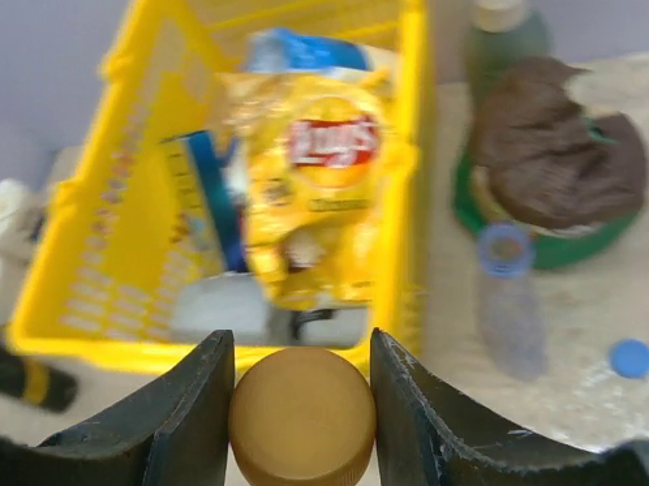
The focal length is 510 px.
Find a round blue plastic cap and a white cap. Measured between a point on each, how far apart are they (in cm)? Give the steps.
Round blue plastic cap: at (631, 356), depth ≈ 43.8 cm
White cap: at (501, 5), depth ≈ 45.6 cm
Offset across the image ≈ 33.0 cm
Depth offset = 45.6 - 43.8 = 1.8 cm
Distance = √(offset across the image² + depth offset²) = √(33.0² + 1.8²) = 33.0 cm
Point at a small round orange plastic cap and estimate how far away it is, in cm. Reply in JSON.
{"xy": [301, 405], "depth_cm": 13.1}
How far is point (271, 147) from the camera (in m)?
0.43
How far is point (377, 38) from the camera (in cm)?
59.6
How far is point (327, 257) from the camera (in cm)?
45.4
